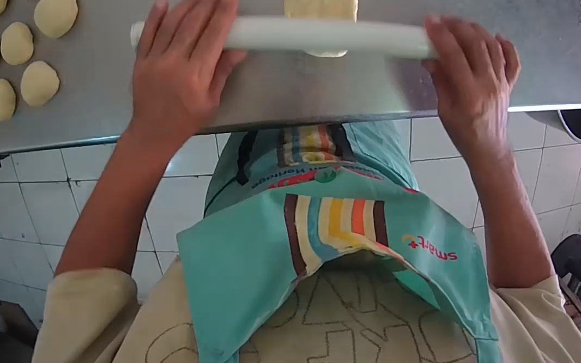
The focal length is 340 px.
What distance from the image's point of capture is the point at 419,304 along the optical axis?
22.3cm

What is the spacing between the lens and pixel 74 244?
289 mm

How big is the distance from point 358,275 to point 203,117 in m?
0.194

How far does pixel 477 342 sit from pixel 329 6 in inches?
13.54

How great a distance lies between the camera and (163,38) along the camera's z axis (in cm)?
26.5

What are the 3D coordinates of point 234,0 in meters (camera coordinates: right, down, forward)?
(-0.050, -0.164, 0.270)

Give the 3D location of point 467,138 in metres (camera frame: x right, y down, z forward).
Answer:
(0.179, -0.039, 0.303)

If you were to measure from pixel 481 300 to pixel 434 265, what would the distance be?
50 mm

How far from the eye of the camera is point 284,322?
0.216 m

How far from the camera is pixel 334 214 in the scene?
0.977 ft

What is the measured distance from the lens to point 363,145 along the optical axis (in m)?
0.509

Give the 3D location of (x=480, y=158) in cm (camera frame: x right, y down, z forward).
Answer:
(19.4, -1.9, 30.3)

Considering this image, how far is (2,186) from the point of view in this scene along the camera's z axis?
57.44 inches

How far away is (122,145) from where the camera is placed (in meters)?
0.291

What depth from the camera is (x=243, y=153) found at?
1.587ft
